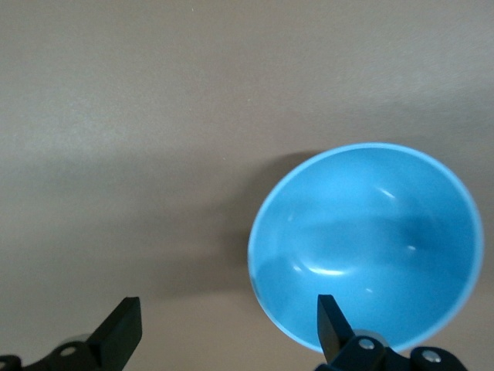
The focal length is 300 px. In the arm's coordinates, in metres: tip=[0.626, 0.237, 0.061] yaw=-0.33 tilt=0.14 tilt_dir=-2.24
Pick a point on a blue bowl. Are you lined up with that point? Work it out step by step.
Blue bowl: pixel (371, 224)
Spot straight below the gripper: (240, 250)
Offset right in the picture ≈ 0.097 m
Offset up in the picture ≈ 0.022 m
Picture right, in the arm's axes = (cos(yaw), sin(yaw)) = (cos(-0.33), sin(-0.33)) = (0.946, -0.324)
Picture up, in the arm's axes = (-sin(yaw), cos(yaw)) = (0.324, 0.946)
Move = offset right × picture right + offset up × picture up = 0.097 × (0.946, -0.324) + 0.022 × (0.324, 0.946) = (0.099, -0.011) m
Target = tip + move = (0.626, 0.237) + (0.099, -0.011) = (0.725, 0.226) m
Length of the move = √(0.099² + (-0.011)²) = 0.100 m
Lined up (within 0.02 m)? 0.100 ≥ 0.02, so no
